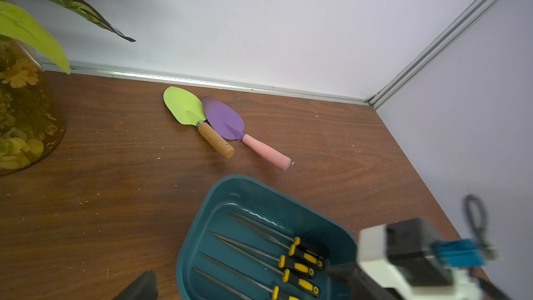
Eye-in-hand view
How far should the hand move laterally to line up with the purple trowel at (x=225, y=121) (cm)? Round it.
Left: 5 centimetres.
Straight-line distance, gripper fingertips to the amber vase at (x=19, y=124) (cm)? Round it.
30 centimetres.
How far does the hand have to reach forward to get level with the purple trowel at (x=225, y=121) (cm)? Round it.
33 centimetres.
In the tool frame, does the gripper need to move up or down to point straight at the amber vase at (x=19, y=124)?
Up.
